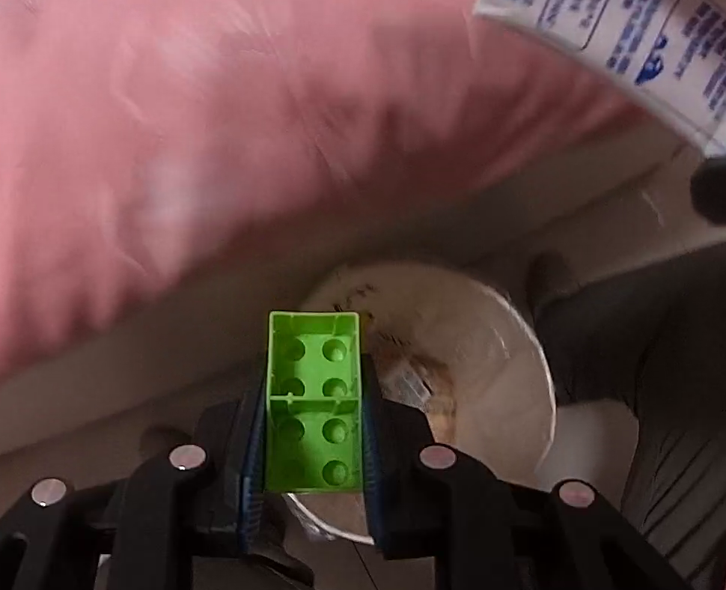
Q1. What's the range from the camera to the surface at (689, 463)?
A1. around 245 mm

Q2. What's the range from the camera to the surface at (123, 365)?
A2. around 440 mm

Q3. What's the range from the camera to the surface at (343, 151)?
A3. around 159 mm

Q4. What's the range from the camera to the surface at (205, 188)?
A4. around 143 mm

Q5. What's the range from the camera to the surface at (118, 132)?
A5. around 130 mm

